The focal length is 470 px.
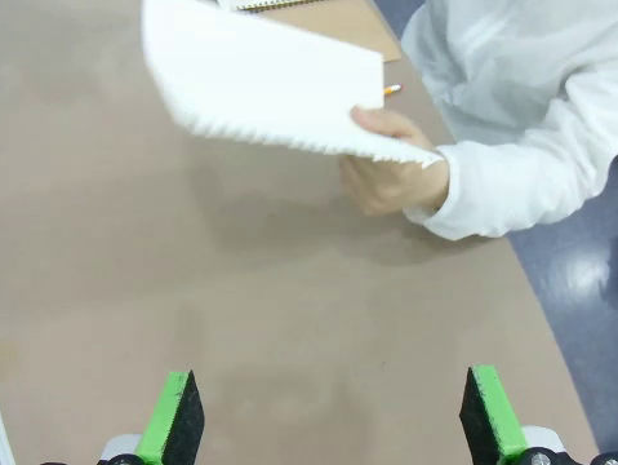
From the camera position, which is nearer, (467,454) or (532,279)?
(467,454)

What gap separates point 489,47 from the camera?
1.878ft

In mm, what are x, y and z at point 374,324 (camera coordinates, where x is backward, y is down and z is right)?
(-465, 93, 66)

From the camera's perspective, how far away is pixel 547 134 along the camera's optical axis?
1.525 feet

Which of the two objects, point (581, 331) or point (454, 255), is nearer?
point (454, 255)

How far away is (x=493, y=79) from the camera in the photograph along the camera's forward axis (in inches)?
22.86

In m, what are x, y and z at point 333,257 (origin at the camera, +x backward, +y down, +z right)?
(-0.485, 0.026, 0.025)

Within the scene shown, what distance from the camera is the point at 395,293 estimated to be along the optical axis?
48.1 cm

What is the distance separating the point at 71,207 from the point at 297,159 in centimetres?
25.6

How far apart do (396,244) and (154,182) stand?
0.888 ft

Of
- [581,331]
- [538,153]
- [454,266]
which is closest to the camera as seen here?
[538,153]

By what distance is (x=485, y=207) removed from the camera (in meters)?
0.42

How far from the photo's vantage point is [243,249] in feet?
1.56

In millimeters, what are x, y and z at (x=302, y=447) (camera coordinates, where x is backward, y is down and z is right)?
(-411, 202, -8)

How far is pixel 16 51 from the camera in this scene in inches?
20.76

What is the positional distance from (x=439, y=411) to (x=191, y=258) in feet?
0.97

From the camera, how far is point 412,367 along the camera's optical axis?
45.4 cm

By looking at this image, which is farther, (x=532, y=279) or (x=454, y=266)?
(x=532, y=279)

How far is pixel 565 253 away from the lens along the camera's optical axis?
1607 mm

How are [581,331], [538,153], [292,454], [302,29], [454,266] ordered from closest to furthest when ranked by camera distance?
[292,454] → [538,153] → [454,266] → [302,29] → [581,331]

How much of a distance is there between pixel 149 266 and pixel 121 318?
2.32 inches

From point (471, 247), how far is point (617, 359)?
1462 mm

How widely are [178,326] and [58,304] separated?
13.0 centimetres
